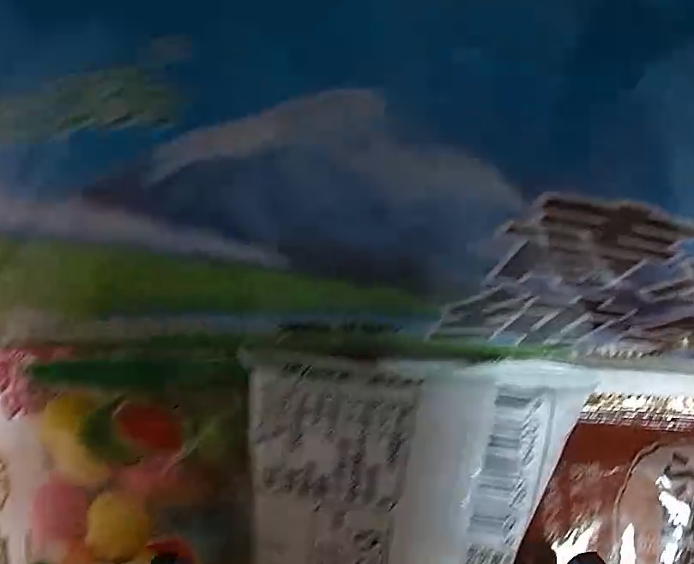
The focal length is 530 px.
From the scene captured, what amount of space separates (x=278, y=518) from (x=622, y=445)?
3.55 inches

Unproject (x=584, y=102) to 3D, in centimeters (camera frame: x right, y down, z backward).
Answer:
(2.0, -1.7, -4.2)

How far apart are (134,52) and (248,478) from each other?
0.108 meters

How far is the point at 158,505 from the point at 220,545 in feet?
0.063

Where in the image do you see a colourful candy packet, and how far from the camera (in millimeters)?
(105,499), 114 millimeters

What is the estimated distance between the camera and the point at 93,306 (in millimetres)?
95

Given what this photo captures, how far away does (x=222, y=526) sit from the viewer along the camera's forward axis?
0.394ft

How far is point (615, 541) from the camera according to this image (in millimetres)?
111

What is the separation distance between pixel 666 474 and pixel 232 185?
0.422 feet

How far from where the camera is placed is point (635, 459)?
0.118m

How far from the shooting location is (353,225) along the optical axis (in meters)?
0.067

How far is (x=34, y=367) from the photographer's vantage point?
5.12 inches

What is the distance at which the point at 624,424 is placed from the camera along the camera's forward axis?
4.76 inches

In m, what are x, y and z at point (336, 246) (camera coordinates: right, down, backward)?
(-0.001, -0.005, -0.072)

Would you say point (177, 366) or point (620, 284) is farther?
point (177, 366)

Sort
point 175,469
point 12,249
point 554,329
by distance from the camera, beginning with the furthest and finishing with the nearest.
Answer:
point 175,469
point 554,329
point 12,249

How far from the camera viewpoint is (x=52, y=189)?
0.056m

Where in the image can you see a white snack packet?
(395, 499)

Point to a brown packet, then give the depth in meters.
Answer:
(618, 515), 0.113 meters

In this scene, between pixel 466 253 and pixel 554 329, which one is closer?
pixel 466 253
